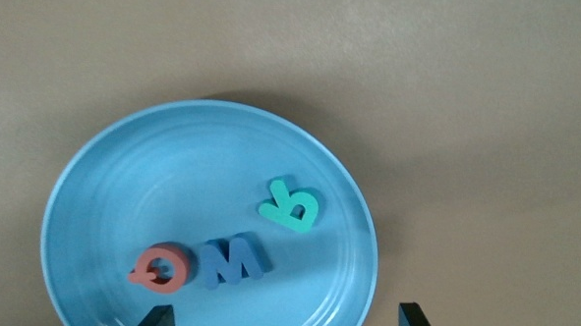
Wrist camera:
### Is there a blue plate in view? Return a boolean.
True

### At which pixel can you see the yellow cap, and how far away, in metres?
No yellow cap in this image.

